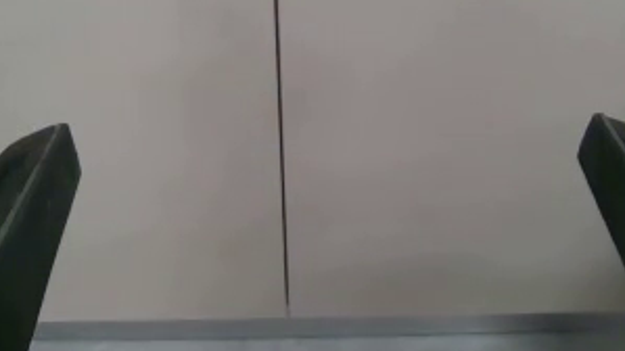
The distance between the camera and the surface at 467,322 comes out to 31 in.
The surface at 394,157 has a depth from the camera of 21 in.
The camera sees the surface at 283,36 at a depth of 18 in.
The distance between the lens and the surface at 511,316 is 31 in.
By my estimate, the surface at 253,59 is 18 in from the camera.
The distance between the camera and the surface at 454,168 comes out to 21 in.
